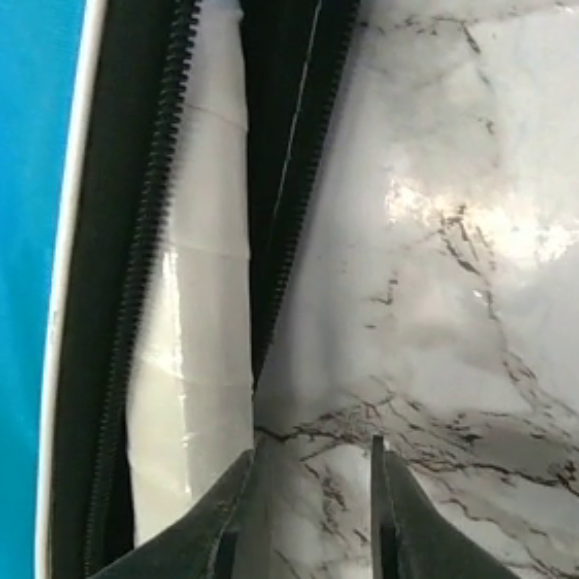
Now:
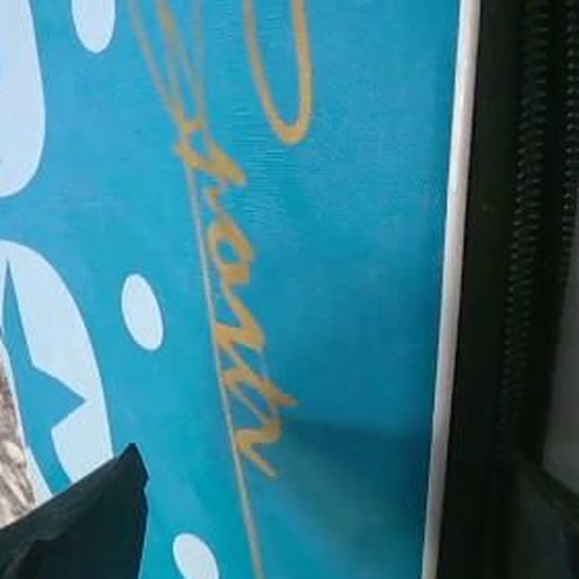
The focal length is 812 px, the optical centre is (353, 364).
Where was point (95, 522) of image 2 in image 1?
on the gripper
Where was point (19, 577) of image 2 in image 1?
on the gripper
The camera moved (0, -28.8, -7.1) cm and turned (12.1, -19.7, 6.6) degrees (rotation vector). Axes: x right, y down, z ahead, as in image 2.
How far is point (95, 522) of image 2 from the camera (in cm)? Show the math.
In image 1: it moves with the camera, so can't triangulate
Estimated depth ≈ 12.0 cm
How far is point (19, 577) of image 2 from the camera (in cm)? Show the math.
In image 1: it moves with the camera, so can't triangulate
Estimated depth ≈ 9.4 cm
